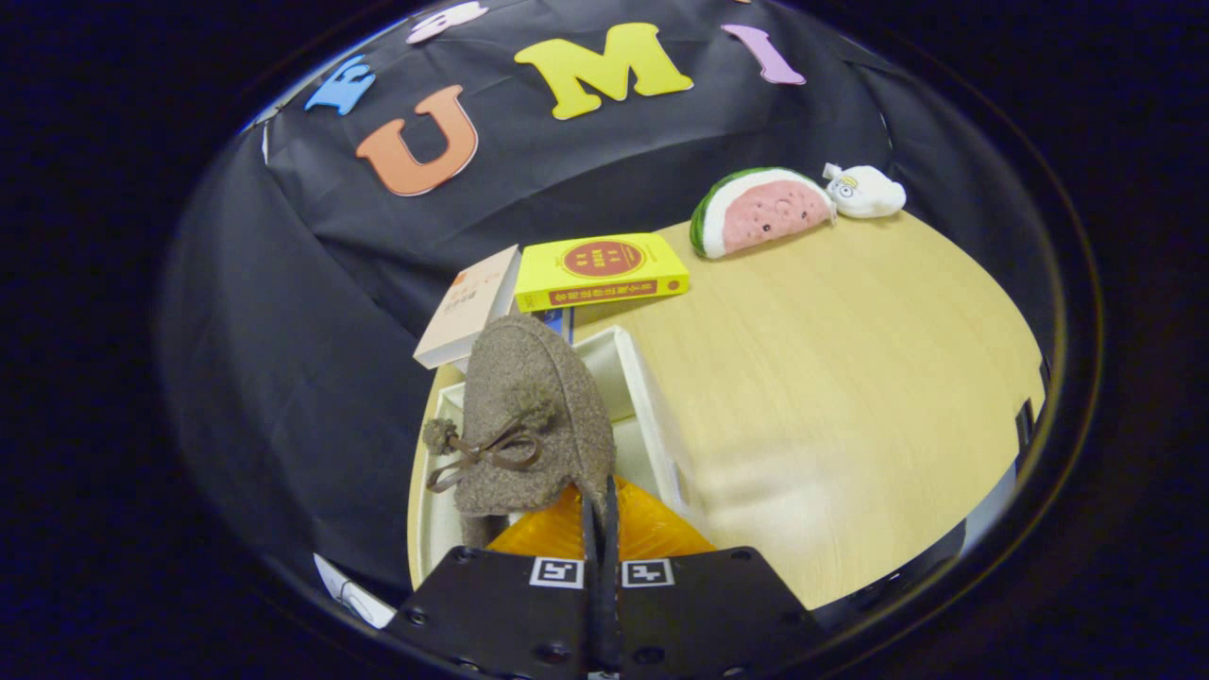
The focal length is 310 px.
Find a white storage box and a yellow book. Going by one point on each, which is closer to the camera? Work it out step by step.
White storage box: pixel (602, 357), depth ≈ 23.7 cm
Yellow book: pixel (602, 267), depth ≈ 46.2 cm
Depths: 23.7 < 46.2
Closer to the camera: white storage box
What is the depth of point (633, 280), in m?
0.442
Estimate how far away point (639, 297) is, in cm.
51.1
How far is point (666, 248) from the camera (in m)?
0.506
